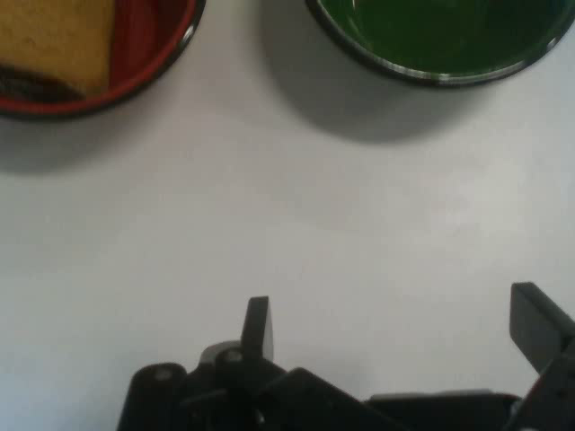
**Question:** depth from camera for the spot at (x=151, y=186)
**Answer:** 30.2 centimeters.

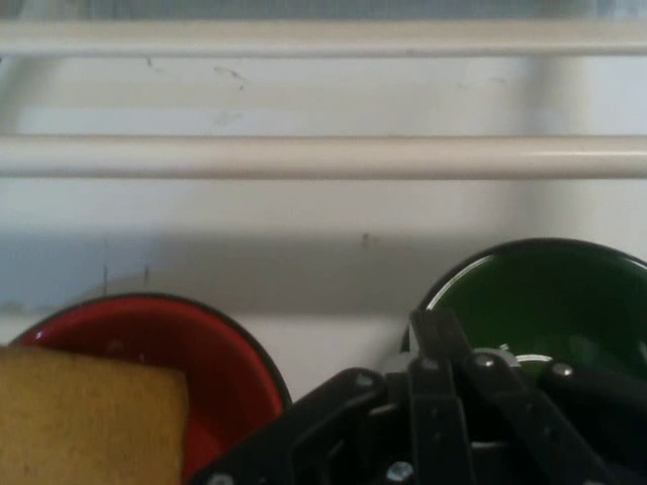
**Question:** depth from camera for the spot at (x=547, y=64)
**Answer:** 45.9 centimeters.

